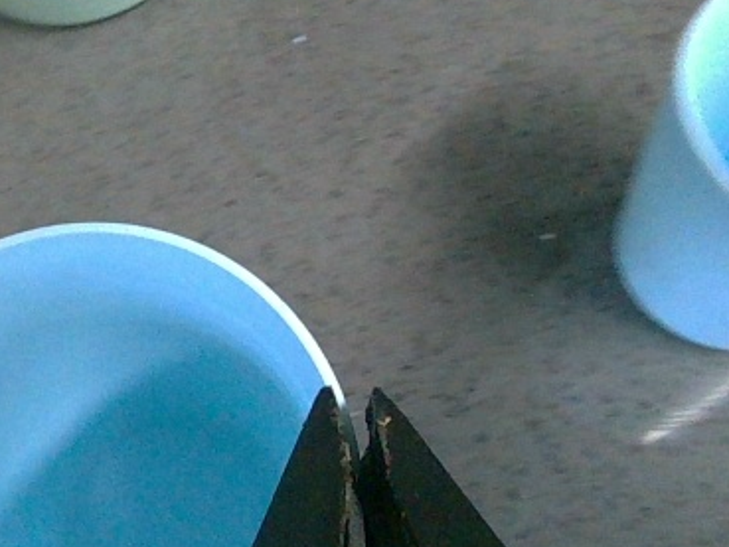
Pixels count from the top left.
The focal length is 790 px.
Q: The held blue cup at (28, 478) and the spot at (500, 314): which is further from the camera?
A: The spot at (500, 314) lies farther out.
Q: The spot at (18, 433) and the spot at (386, 8): which is further from the camera?
A: The spot at (386, 8) lies farther out.
Q: The spot at (36, 502) and the spot at (238, 170): which is further from the camera?
A: The spot at (238, 170) lies farther out.
Q: Please report the distance between the lens and the spot at (569, 30).
A: Its depth is about 276 millimeters.
Q: Say the depth of the spot at (164, 54).
A: About 273 millimeters.
